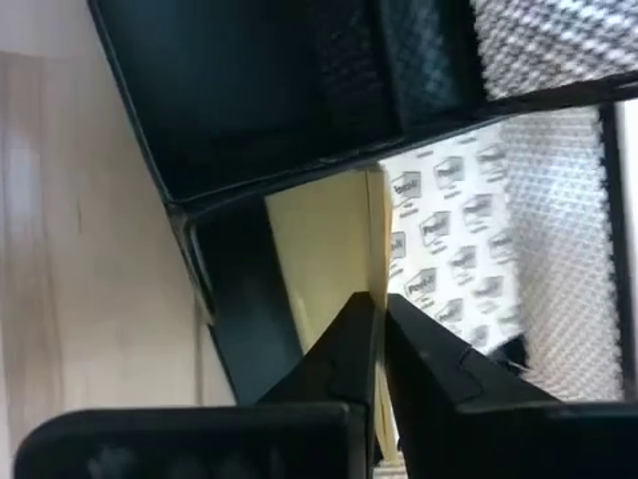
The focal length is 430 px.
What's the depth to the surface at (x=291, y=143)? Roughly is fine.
Approximately 12cm.
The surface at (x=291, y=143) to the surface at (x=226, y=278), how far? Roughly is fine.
About 4cm.
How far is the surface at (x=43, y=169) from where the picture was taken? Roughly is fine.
It's roughly 11cm from the lens.
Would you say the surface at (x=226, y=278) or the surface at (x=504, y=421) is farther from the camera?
I'd go with the surface at (x=226, y=278).
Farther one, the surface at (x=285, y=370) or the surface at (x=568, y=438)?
That's the surface at (x=285, y=370).
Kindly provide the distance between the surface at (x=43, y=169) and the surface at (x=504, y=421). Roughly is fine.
Somewhere around 11cm.
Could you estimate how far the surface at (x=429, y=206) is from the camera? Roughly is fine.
14cm, roughly.
